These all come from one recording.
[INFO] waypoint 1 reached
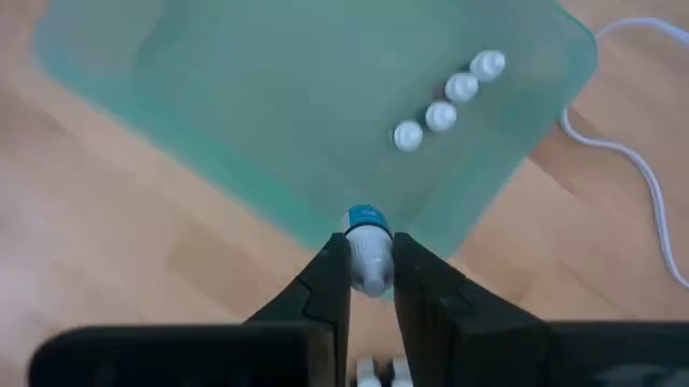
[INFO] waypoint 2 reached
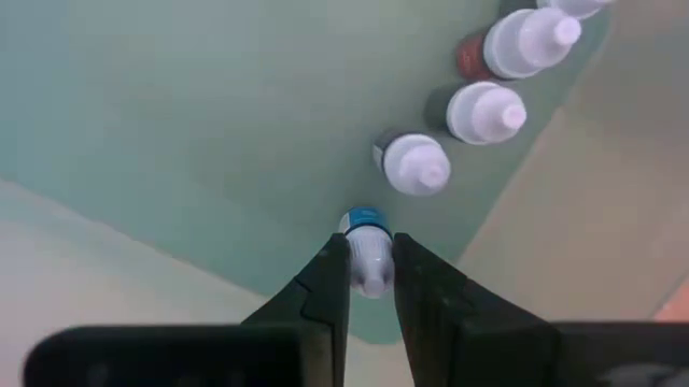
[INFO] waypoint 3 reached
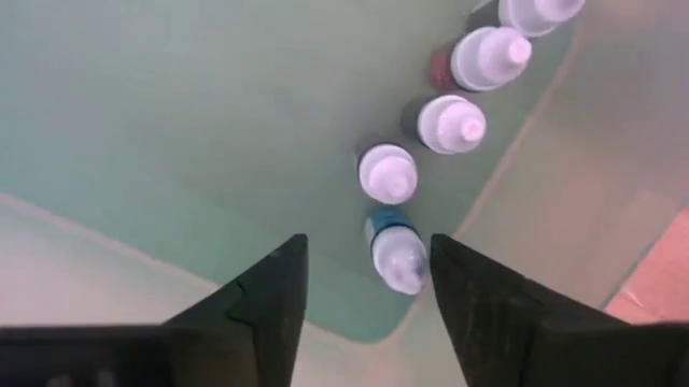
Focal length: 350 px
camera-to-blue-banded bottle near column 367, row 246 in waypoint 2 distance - 4 inches.
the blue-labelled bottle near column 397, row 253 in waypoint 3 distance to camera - 4 inches.
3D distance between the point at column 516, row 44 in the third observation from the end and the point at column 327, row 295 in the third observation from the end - 10 inches.
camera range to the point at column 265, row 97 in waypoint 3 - 5 inches.
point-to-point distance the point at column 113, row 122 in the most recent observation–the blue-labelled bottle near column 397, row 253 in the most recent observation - 5 inches.
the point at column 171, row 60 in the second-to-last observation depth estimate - 5 inches.
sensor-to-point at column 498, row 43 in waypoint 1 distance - 10 inches.
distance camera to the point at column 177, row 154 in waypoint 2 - 5 inches.
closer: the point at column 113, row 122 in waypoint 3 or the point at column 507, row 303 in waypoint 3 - The point at column 507, row 303 in waypoint 3.
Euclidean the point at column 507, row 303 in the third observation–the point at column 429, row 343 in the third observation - 4 inches.
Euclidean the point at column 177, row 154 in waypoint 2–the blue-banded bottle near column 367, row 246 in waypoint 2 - 3 inches.
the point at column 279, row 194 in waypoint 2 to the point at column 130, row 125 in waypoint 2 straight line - 2 inches.
